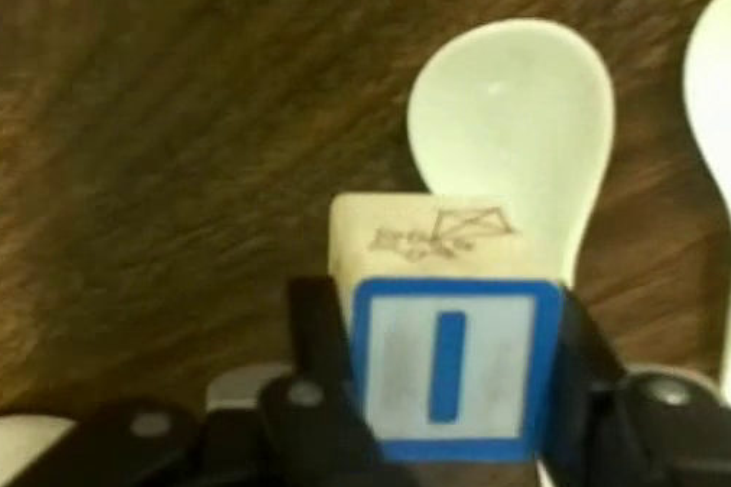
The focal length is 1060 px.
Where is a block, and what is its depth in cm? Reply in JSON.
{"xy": [448, 296], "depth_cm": 14.6}
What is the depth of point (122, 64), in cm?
20.4
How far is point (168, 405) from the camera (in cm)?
12.3
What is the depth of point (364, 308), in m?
0.15
